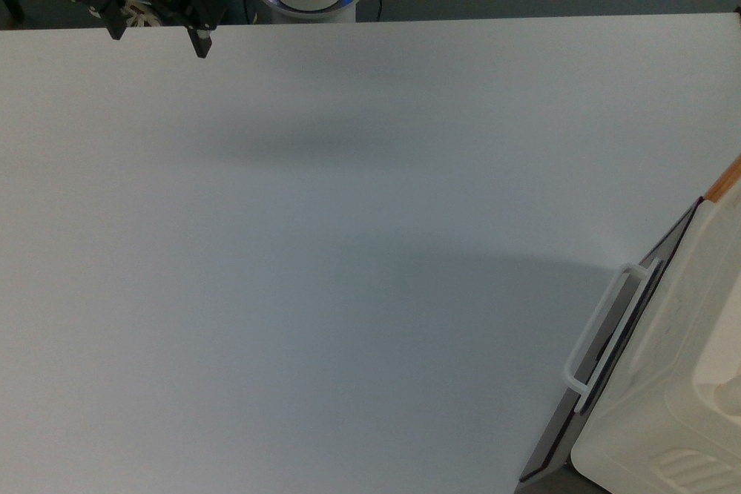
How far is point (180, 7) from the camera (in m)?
0.593
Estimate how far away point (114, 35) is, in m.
0.654
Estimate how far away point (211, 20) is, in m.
0.591
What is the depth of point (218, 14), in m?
0.600
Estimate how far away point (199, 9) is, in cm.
58.0
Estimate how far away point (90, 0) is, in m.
0.615
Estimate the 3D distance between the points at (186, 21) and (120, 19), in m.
0.100
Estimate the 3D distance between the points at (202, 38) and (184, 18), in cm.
3.0
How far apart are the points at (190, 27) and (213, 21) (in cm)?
2.6
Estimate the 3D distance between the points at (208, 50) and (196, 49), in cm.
1.0
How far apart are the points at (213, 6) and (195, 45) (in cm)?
4.6
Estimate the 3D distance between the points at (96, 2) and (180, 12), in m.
0.089
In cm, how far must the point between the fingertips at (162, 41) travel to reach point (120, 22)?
4.4
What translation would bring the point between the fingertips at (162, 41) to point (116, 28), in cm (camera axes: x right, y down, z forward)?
-4.3, -1.0, -0.6
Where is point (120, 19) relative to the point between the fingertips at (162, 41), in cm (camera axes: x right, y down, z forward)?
-4.0, -2.0, -0.3
